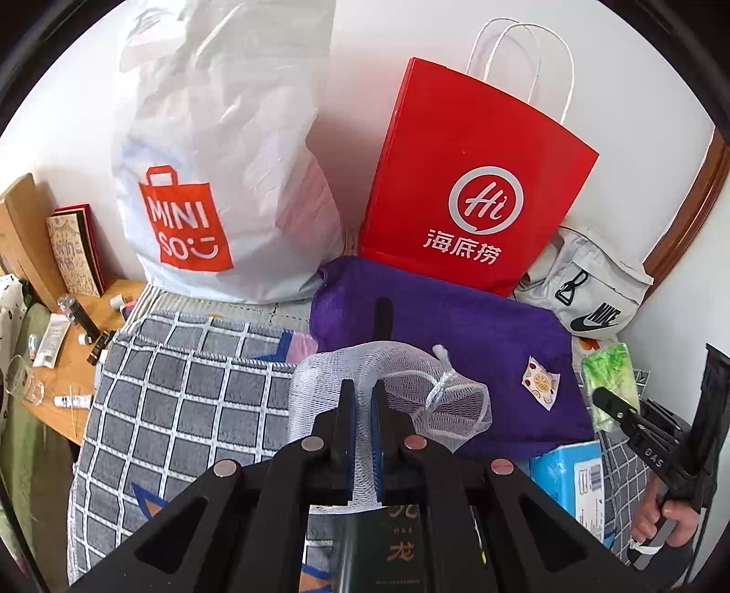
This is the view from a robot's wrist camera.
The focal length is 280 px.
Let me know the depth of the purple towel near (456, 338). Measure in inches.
13.0

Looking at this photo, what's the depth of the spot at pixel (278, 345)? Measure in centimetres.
28.0

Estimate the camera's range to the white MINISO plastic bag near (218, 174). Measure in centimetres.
14.9

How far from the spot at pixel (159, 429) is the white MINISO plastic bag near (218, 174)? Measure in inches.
8.9

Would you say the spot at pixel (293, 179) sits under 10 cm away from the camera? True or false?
False

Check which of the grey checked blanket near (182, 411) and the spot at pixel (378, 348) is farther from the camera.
grey checked blanket near (182, 411)

